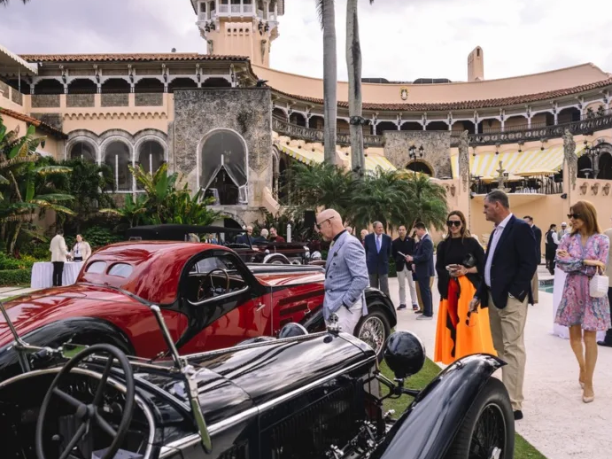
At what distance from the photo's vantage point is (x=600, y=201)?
94.5ft

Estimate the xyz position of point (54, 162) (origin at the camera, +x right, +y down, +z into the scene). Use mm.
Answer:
(-10559, -2801, 23147)

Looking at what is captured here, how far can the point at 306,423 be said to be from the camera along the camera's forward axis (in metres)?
2.82

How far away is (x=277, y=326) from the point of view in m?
6.34

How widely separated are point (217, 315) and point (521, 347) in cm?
296

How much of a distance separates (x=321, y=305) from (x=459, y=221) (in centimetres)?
213

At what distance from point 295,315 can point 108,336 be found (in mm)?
2514

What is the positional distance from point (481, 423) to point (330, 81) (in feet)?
50.1

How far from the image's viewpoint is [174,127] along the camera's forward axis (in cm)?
2682

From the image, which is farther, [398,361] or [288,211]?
[288,211]

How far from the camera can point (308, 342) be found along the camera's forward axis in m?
3.35

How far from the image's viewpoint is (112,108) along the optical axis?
27163 millimetres

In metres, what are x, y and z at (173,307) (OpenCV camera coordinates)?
(-1.27, 0.75, 5.20)

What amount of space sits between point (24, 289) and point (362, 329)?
1291 cm

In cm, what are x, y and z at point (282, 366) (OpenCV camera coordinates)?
(-12, 73, 287)

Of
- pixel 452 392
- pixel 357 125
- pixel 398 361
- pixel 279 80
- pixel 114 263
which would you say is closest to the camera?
pixel 452 392

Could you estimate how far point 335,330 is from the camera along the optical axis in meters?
3.57

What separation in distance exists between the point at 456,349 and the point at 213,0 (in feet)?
131

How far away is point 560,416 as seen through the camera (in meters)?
4.76

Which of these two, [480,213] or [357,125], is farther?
[480,213]

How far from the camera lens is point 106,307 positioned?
4.88m

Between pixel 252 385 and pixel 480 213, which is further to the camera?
pixel 480 213

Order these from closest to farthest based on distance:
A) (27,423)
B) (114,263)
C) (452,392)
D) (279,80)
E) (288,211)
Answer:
(27,423) → (452,392) → (114,263) → (288,211) → (279,80)
